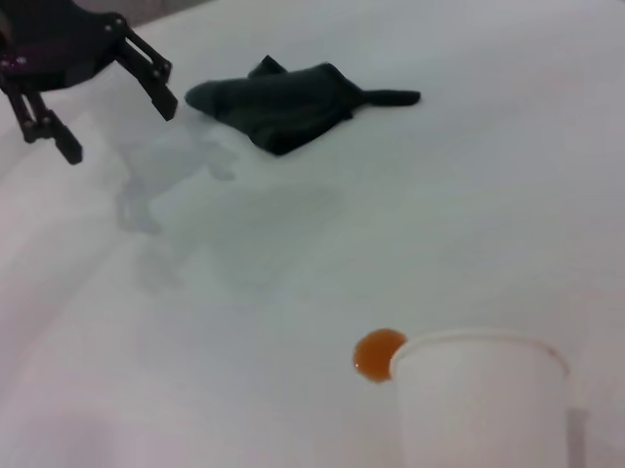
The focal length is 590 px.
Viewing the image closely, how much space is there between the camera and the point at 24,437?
1.049 ft

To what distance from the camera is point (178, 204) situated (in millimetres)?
442

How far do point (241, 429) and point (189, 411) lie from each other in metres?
0.032

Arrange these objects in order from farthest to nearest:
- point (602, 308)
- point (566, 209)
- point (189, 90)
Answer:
point (189, 90) → point (566, 209) → point (602, 308)

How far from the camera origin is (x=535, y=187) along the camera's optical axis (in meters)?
0.388

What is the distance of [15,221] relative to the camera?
46.1 centimetres

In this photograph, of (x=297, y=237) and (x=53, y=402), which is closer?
(x=53, y=402)

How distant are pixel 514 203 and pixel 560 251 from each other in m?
0.048

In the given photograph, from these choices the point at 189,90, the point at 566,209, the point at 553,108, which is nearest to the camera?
the point at 566,209

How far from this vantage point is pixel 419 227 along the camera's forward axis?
381 millimetres

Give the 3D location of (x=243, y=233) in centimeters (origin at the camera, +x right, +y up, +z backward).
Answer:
(-5.2, 0.2, -40.6)

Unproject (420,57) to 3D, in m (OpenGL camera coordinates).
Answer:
(0.091, 0.161, -0.534)

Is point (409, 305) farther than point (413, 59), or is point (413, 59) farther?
point (413, 59)

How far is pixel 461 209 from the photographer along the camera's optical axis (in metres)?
0.386

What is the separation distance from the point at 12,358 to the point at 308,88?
0.284m

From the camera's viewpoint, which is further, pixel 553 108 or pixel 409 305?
pixel 553 108

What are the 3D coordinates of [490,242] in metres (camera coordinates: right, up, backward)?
(0.104, -0.004, -0.361)

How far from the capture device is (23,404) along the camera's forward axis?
335 millimetres

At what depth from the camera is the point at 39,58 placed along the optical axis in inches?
15.04

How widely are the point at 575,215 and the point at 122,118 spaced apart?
39.7cm

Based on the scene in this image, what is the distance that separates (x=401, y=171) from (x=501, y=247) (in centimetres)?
9.9

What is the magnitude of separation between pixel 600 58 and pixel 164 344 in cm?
40.0

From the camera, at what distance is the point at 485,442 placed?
20.8 centimetres
